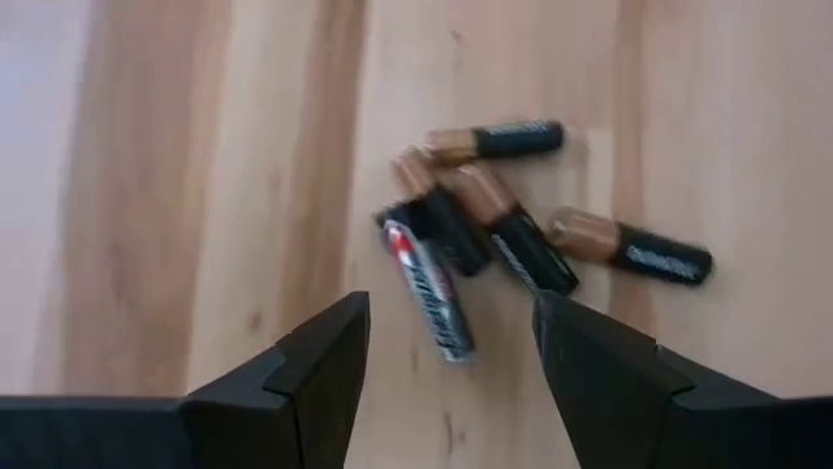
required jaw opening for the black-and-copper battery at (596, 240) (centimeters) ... 1.3
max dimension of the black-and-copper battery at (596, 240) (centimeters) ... 5.2
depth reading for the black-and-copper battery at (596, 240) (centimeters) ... 13.2
